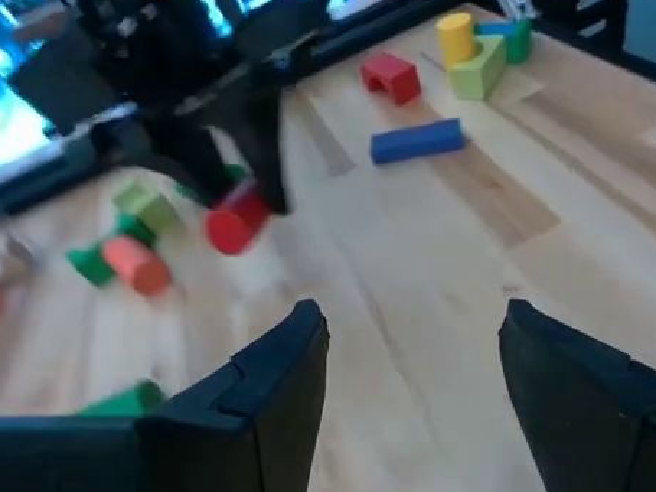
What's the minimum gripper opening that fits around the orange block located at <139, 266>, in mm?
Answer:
27 mm.
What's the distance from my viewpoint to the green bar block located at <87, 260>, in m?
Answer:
0.375 m.
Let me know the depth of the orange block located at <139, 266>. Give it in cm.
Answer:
34.8 cm.
